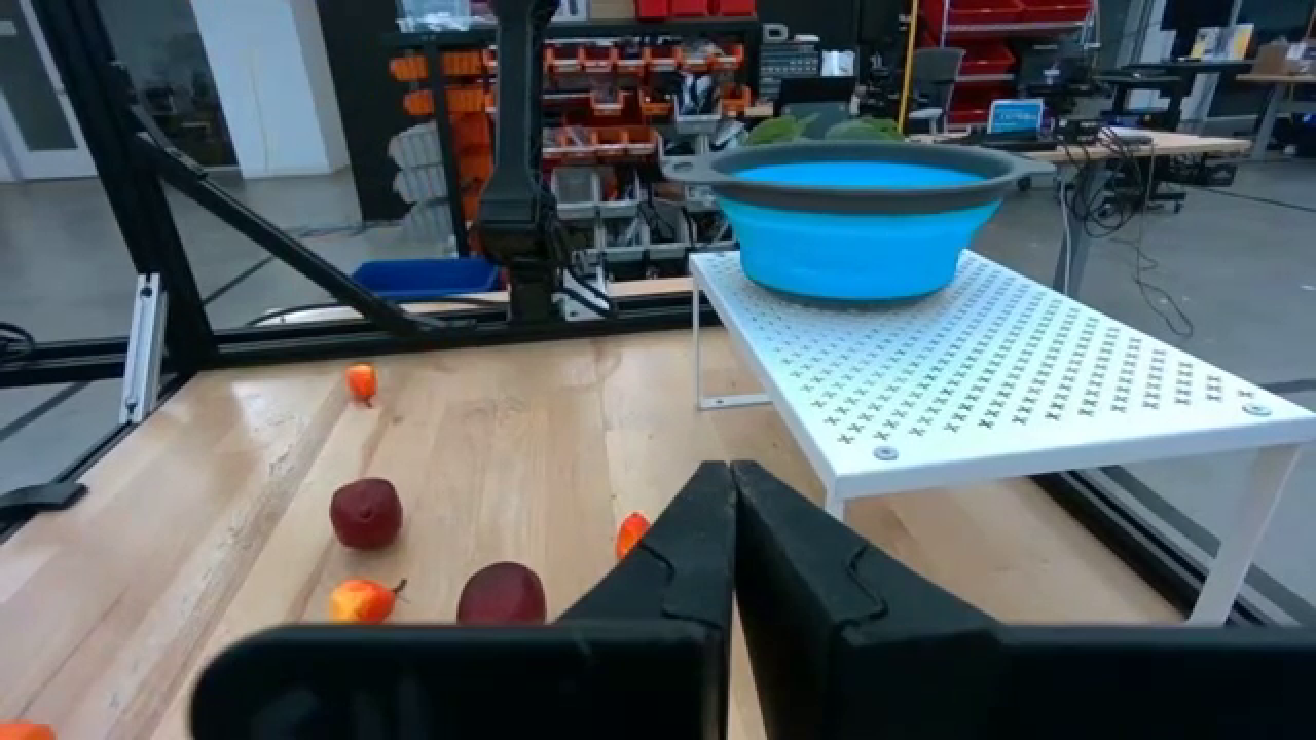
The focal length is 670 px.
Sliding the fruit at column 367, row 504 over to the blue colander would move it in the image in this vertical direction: up.
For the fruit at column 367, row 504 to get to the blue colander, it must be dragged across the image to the right.
